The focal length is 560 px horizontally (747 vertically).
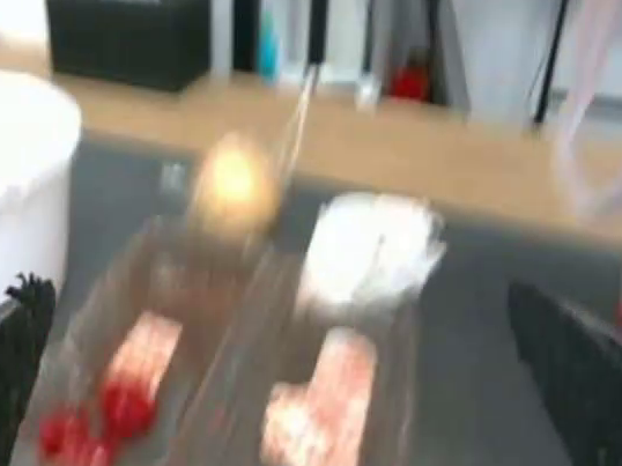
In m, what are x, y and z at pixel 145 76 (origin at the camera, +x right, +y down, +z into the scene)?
(-0.225, -0.158, 0.756)

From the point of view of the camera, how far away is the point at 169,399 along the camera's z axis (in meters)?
0.34

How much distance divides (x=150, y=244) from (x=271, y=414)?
201mm

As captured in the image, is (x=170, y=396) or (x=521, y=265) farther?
(x=521, y=265)

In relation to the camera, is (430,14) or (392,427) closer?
(392,427)

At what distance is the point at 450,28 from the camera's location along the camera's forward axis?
9.201 ft

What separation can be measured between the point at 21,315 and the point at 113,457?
21.3 cm

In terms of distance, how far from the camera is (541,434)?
1.140ft

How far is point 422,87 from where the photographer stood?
8.963 feet

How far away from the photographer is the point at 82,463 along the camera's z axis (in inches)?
10.65

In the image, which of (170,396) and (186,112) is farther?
(186,112)

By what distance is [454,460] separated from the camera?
32.5 cm

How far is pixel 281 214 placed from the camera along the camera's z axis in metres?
0.53

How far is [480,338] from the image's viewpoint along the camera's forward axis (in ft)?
1.36

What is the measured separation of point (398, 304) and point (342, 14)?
5.038 feet

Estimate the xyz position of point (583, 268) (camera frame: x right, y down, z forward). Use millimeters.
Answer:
(225, 24, 500)

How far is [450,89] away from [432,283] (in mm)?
2573

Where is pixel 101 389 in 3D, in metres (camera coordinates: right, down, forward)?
(-0.122, 0.068, 0.313)

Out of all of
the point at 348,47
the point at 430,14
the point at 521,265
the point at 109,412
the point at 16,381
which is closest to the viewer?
the point at 16,381

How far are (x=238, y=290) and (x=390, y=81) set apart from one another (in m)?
2.31

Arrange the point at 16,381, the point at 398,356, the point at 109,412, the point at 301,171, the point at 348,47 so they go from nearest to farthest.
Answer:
1. the point at 16,381
2. the point at 109,412
3. the point at 398,356
4. the point at 301,171
5. the point at 348,47

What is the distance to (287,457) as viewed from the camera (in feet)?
0.96

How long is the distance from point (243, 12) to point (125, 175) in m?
0.47
